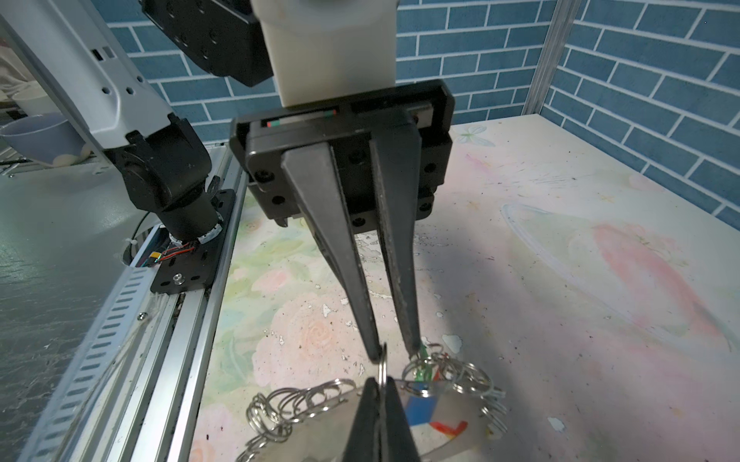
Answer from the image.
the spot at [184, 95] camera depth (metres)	0.539
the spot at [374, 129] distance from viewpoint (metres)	0.102
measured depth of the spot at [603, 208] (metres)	0.413
